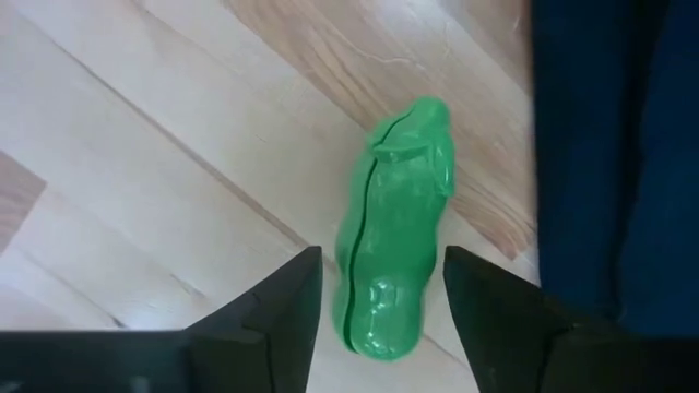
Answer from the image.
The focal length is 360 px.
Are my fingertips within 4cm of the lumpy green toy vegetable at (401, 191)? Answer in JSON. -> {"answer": true}
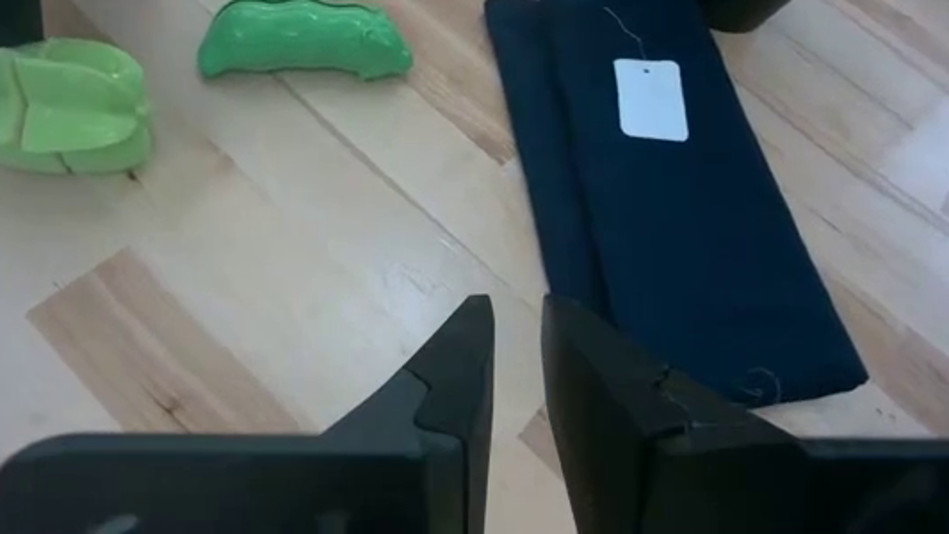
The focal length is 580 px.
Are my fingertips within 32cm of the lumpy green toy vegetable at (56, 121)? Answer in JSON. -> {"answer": true}
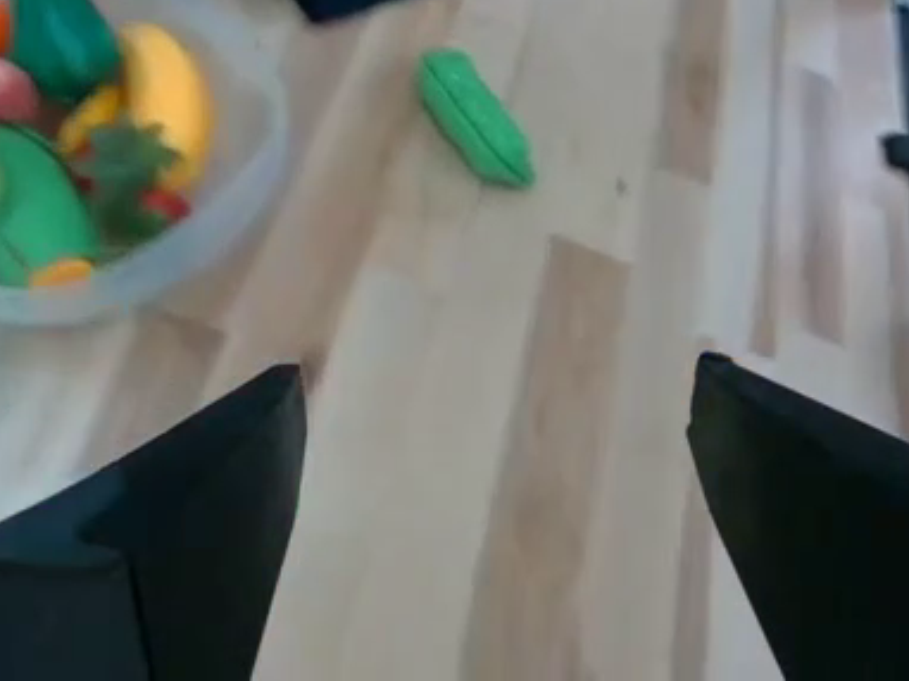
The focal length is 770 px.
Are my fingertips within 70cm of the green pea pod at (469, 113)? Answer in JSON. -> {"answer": true}
